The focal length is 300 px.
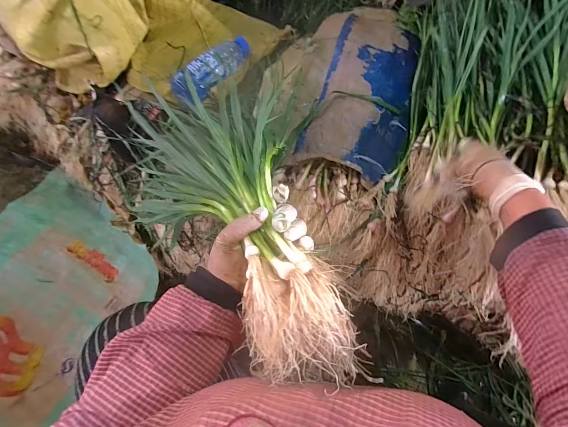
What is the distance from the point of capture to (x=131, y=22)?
0.747 meters

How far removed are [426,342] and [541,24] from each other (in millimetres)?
713

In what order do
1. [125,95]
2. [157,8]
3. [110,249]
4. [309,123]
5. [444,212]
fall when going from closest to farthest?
[444,212], [309,123], [125,95], [157,8], [110,249]

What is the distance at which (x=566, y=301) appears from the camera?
0.911ft

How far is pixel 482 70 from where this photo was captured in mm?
527

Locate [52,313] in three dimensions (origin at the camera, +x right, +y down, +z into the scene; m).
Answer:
(-0.644, 0.276, 0.832)

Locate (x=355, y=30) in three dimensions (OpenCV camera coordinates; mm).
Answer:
(151, -384, 630)

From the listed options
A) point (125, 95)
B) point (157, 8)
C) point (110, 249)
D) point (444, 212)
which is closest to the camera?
point (444, 212)

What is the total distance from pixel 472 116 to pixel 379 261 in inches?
11.73

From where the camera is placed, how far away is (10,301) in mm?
838

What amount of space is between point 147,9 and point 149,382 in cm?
90.3

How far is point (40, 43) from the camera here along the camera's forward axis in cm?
71.9

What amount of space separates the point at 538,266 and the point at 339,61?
0.494m

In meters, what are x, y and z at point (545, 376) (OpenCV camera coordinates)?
(0.244, 0.153, 0.280)

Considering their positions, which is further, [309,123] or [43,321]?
[43,321]

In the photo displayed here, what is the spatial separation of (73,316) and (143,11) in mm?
836

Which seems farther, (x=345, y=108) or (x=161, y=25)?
(x=161, y=25)

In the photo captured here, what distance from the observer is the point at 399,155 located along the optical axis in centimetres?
56.0

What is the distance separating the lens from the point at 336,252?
0.580 metres

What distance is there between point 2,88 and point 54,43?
18.1cm

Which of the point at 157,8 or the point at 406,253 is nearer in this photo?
the point at 406,253

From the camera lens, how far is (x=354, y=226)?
532 millimetres

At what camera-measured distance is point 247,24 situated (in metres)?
0.861
